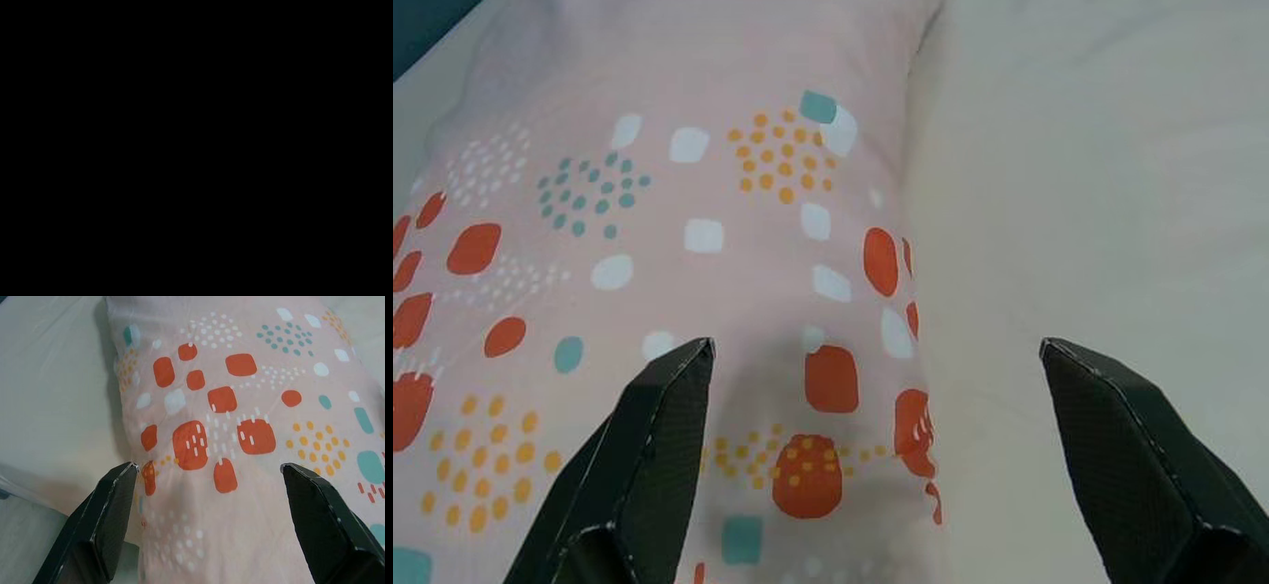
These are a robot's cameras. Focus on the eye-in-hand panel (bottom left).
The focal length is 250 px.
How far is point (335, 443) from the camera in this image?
224 millimetres

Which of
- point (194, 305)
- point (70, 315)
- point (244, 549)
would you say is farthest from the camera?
point (70, 315)

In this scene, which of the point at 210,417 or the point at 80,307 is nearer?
the point at 210,417

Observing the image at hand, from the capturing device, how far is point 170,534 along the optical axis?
20.8 cm

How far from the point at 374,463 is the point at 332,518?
0.633 feet

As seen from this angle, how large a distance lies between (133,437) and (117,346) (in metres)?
0.137

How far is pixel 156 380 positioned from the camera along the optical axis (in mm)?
260

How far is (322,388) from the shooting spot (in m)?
0.246

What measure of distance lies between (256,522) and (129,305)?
0.285 metres

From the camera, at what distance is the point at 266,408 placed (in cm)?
23.1

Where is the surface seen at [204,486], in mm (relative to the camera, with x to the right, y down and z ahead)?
(8, 41, 209)

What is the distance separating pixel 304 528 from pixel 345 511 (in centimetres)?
2.0

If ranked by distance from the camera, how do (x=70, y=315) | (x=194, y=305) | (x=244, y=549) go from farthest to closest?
(x=70, y=315)
(x=194, y=305)
(x=244, y=549)

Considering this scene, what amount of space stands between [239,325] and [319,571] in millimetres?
248

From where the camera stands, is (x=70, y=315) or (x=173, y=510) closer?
(x=173, y=510)

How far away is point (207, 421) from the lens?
8.94 inches

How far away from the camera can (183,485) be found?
8.41 inches

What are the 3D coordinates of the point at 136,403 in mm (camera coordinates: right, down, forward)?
(-64, -39, 267)

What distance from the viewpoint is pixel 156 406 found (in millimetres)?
251

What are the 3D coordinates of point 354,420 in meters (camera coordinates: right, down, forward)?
(0.155, -0.019, 0.238)

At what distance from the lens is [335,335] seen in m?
0.288
